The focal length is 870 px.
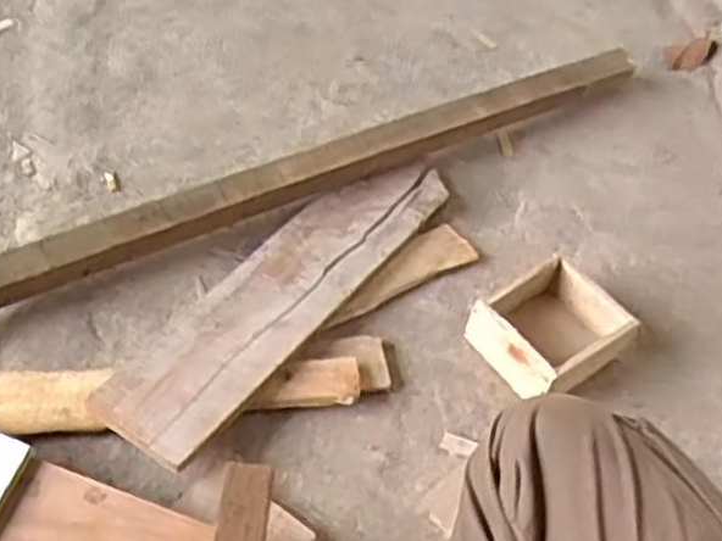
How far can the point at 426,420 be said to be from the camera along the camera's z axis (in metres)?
0.93

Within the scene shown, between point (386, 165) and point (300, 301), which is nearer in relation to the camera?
point (300, 301)

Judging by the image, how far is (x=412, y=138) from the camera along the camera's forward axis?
114.3 centimetres

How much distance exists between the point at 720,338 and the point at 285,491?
1.803ft

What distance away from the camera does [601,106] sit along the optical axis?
126.9 cm

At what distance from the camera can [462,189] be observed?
114.9 cm

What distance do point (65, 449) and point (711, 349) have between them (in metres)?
0.73

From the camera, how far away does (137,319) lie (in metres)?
0.96

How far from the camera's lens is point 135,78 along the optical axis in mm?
1220

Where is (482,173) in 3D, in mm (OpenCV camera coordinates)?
(162, -130, 1179)

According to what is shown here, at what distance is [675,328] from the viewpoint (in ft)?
3.45

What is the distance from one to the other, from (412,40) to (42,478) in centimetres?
86.2

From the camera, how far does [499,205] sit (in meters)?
1.15

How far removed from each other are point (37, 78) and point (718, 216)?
951 mm

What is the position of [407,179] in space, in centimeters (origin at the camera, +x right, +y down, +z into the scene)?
(6.0, -11.6, 111.9)

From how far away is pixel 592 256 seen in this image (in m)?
1.11

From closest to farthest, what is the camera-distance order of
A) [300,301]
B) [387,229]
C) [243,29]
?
[300,301] → [387,229] → [243,29]

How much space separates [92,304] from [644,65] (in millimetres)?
915

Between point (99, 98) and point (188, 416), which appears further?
point (99, 98)

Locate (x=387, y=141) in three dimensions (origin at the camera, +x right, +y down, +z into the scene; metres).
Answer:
(0.033, -0.163, 1.114)

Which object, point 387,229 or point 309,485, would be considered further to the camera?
point 387,229

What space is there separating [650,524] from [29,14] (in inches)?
46.20

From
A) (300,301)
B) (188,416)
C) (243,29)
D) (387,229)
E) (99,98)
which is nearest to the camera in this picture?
(188,416)
